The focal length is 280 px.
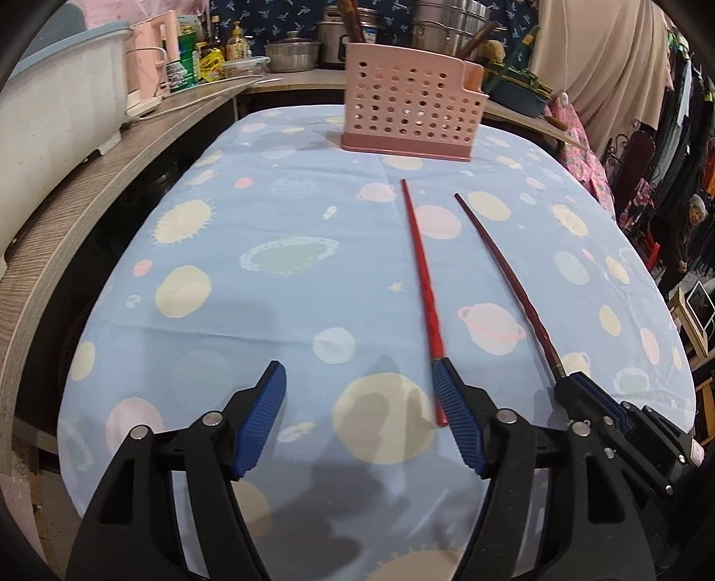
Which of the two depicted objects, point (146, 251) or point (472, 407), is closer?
point (472, 407)

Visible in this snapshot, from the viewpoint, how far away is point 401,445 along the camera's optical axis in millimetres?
124

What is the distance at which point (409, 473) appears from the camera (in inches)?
4.49

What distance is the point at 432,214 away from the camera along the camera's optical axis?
243 millimetres

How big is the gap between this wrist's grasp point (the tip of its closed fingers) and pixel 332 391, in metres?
0.026

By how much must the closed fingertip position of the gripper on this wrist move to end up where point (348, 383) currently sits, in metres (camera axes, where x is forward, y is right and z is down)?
(0.014, -0.005, 0.016)

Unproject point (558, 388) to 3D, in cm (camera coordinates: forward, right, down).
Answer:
(13.4, 12.9, 6.4)

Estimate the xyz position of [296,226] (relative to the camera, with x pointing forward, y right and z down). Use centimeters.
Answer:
(22.0, -5.1, -5.2)

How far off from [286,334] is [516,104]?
3.159 ft

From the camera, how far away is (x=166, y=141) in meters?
0.235

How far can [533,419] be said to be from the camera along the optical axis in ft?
0.427

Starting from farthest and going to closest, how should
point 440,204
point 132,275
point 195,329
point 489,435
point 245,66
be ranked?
point 245,66
point 440,204
point 132,275
point 195,329
point 489,435

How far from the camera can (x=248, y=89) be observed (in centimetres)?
50.5

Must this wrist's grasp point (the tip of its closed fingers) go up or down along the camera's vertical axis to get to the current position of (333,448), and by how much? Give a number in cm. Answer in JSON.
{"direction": "down", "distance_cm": 4.5}

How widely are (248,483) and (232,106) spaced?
2.355 feet

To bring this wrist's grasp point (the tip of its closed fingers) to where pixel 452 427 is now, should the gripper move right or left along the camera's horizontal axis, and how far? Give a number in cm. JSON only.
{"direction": "right", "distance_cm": 3.6}

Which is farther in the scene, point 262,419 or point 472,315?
point 472,315

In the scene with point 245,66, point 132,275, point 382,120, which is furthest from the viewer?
point 245,66

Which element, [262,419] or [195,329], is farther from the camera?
[195,329]

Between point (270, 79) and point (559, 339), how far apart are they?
2.759ft

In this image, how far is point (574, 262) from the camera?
8.83 inches

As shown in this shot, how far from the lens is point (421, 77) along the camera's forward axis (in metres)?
0.243

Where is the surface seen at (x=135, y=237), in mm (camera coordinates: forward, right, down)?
(207, -226, -52)

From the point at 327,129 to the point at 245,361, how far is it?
0.364m

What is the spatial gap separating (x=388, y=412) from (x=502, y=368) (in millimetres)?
80

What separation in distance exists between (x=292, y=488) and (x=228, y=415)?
0.063 m

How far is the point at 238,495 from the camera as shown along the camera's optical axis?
0.098 m
